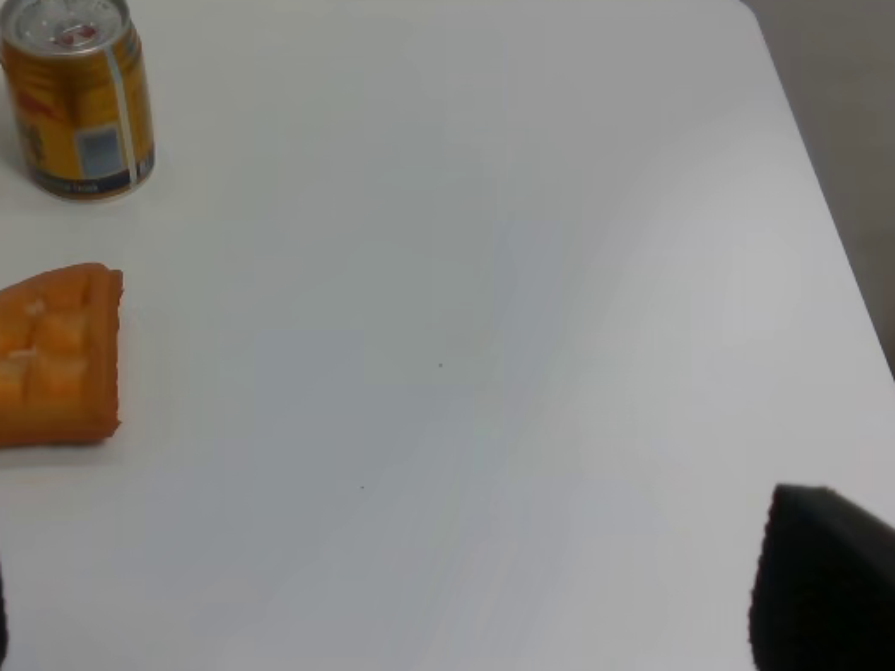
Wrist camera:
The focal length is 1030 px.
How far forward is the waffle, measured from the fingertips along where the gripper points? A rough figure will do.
Around 0.28 metres to go.
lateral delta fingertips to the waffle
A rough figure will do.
Something like 0.14 metres left.
